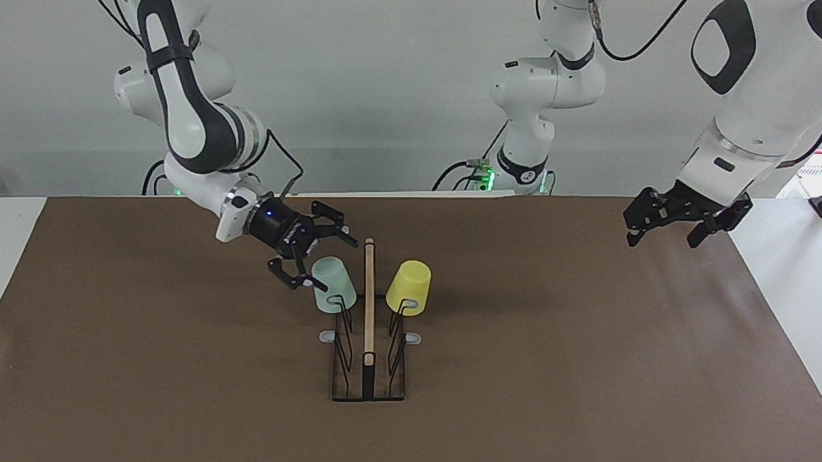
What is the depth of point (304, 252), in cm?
85.8
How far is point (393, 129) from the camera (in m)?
1.842
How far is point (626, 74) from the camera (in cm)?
170.8
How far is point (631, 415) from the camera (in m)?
0.932
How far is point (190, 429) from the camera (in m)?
0.903
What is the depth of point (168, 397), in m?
0.939
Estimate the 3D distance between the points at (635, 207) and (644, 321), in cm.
42.6
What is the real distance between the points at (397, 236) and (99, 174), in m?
1.348
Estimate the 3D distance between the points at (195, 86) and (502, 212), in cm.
74.9
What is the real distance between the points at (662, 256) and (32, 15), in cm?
178.0
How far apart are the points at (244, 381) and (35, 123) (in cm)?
140.6
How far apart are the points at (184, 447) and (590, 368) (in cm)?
75.1
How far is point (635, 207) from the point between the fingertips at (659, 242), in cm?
10.1
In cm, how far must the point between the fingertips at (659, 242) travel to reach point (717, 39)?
29.2
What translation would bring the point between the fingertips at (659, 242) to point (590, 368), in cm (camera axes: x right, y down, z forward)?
-1.3, 21.7, 21.0
